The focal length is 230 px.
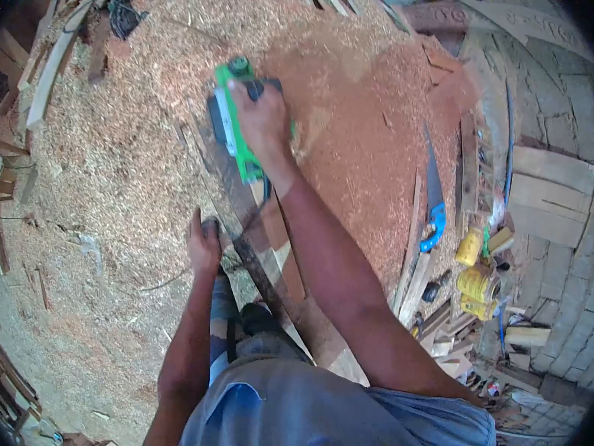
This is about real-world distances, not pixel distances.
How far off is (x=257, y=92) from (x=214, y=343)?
1.888ft

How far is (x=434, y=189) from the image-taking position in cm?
64.6

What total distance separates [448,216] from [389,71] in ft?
1.735

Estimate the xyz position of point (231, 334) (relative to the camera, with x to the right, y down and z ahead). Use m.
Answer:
(-0.180, 0.309, 0.559)

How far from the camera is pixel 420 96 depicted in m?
0.547

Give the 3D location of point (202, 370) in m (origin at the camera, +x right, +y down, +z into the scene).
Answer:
(-0.162, 0.255, 0.308)

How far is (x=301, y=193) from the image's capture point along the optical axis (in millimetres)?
307

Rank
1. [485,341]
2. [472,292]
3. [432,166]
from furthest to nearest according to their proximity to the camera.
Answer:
[485,341], [472,292], [432,166]

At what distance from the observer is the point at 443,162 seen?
2.041 ft

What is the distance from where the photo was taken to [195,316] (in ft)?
1.172

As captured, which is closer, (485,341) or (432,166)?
(432,166)

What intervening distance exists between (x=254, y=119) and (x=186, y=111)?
29.1 cm

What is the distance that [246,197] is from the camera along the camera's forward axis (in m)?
0.500

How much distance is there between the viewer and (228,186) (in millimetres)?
486

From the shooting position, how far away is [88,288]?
0.851m

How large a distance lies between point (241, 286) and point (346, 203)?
2.971ft

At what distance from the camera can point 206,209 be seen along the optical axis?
3.689 feet

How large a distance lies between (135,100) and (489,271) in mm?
1466

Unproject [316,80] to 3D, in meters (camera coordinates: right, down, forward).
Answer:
(0.050, -0.342, 0.469)

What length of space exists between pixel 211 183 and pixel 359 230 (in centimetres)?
53.6

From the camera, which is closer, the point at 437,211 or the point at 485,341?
the point at 437,211

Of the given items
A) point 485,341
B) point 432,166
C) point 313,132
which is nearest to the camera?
point 313,132
